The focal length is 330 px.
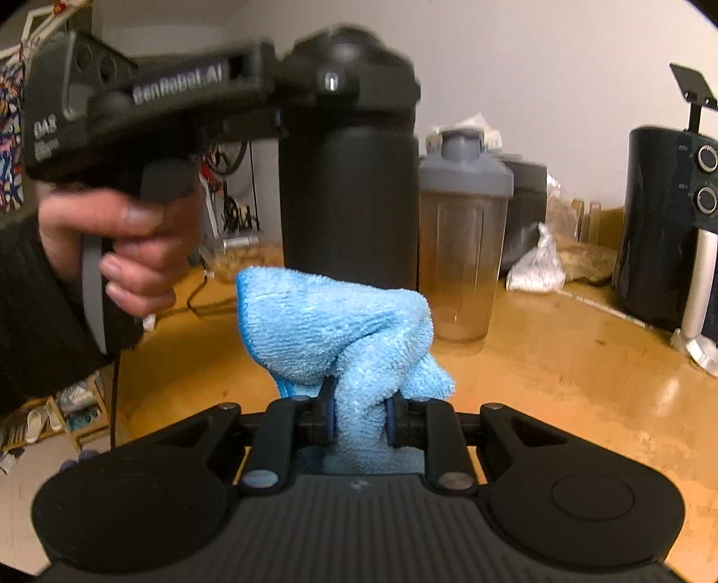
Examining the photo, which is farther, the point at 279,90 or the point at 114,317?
the point at 114,317

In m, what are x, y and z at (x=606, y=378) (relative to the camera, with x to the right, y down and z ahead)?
(0.242, 0.074, 0.252)

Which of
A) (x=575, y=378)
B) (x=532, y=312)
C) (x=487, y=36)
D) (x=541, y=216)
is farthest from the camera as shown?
(x=487, y=36)

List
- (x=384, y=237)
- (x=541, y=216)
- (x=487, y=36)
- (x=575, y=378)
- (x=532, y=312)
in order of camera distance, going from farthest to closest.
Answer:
(x=487, y=36) > (x=541, y=216) > (x=532, y=312) > (x=575, y=378) > (x=384, y=237)

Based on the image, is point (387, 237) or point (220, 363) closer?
point (387, 237)

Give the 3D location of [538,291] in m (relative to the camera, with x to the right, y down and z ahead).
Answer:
(0.282, -0.017, 0.464)

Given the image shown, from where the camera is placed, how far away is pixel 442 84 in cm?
90.3

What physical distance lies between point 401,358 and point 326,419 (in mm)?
35

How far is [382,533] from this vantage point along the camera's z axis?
43mm

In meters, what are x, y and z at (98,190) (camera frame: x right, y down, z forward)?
(-0.125, -0.054, 0.118)

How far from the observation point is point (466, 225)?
0.268 m

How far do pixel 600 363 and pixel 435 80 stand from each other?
102.6cm

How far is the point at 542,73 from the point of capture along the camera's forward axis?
0.657 metres

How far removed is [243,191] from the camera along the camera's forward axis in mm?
1962

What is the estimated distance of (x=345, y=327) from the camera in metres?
0.113

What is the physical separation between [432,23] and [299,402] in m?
1.261

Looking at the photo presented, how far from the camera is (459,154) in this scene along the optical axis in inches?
9.72

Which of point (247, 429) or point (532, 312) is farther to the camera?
point (532, 312)

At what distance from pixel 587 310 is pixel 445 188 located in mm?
322

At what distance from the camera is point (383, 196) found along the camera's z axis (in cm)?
14.1

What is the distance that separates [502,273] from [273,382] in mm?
411

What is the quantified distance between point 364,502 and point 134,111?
0.126m

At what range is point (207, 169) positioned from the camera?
6.098ft
